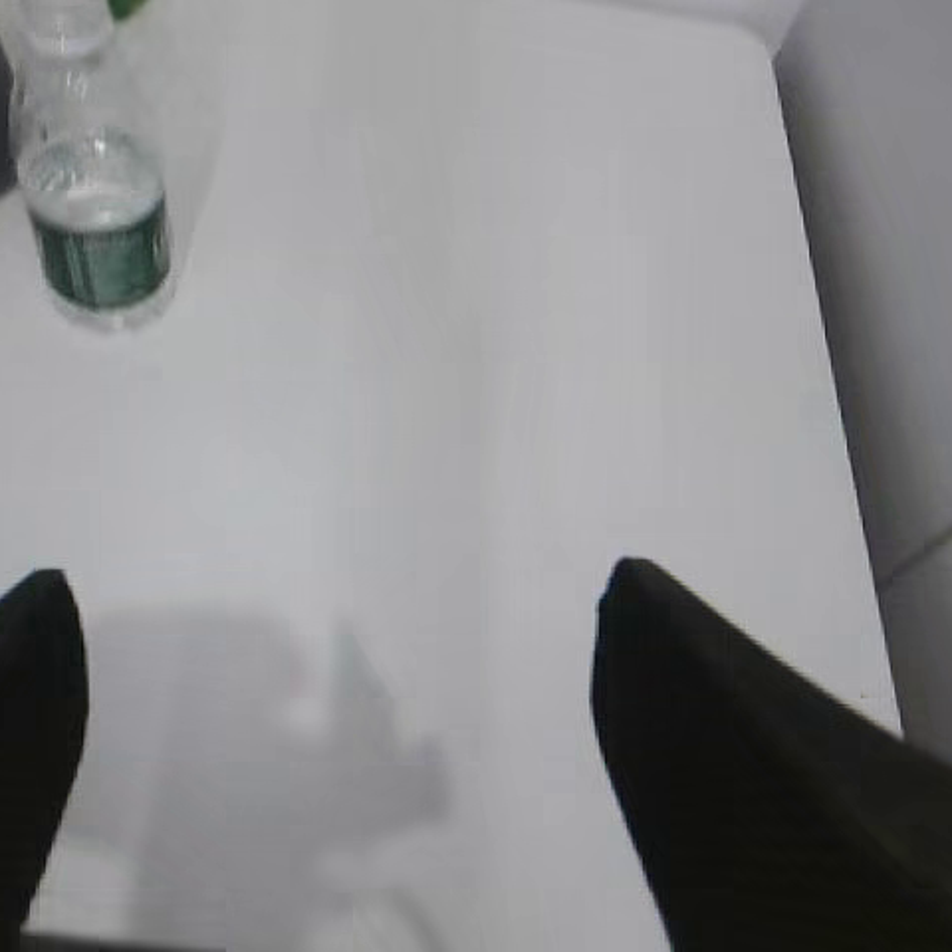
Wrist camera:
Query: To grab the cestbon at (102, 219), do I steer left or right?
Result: left
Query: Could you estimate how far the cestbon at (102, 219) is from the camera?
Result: 41.6 cm
